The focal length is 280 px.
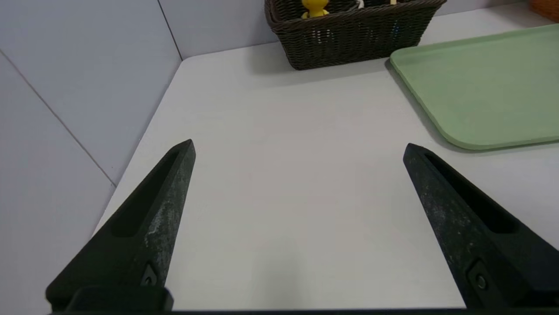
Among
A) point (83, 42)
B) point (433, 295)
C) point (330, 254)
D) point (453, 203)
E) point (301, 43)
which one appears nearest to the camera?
point (453, 203)

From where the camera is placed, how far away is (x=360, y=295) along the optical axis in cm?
23.2

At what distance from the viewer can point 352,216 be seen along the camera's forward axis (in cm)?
28.7

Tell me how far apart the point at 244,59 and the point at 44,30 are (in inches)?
14.58

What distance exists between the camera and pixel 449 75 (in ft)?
1.415

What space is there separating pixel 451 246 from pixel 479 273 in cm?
1.4

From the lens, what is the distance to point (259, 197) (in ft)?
1.074

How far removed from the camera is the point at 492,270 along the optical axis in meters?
0.072

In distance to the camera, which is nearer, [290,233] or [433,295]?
[433,295]

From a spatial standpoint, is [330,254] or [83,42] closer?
[330,254]

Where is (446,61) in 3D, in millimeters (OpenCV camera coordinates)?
(277, -162, 462)

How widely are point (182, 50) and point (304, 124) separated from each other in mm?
426

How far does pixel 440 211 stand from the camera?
9.6 cm

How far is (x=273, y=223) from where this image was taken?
0.298 m

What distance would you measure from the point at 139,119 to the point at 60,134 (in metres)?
0.170

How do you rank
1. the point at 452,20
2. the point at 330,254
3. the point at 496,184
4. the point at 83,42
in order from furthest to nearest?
1. the point at 452,20
2. the point at 83,42
3. the point at 496,184
4. the point at 330,254

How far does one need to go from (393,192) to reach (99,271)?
285 millimetres

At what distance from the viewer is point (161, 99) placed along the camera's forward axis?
0.555m

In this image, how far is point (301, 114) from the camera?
1.411 feet

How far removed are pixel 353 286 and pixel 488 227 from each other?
0.592ft

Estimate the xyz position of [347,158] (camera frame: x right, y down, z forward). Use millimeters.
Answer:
(84, -2, 347)

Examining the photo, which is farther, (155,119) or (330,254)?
(155,119)

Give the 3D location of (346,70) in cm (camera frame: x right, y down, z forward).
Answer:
(12.0, -15.9, 50.3)
